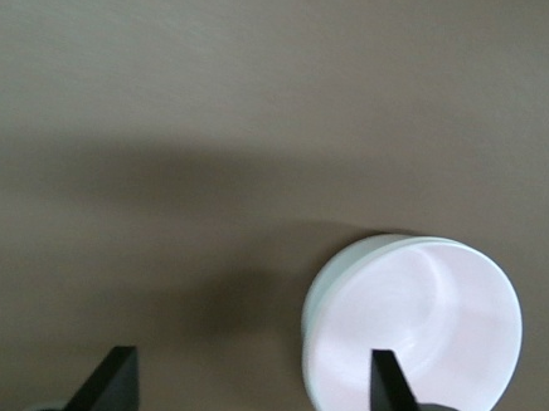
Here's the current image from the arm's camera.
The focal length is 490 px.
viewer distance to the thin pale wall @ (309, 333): 0.246 metres
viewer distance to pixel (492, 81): 0.265 metres
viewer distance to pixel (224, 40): 0.231 metres
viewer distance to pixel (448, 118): 0.265 metres
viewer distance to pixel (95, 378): 0.135 metres
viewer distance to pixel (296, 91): 0.244 metres
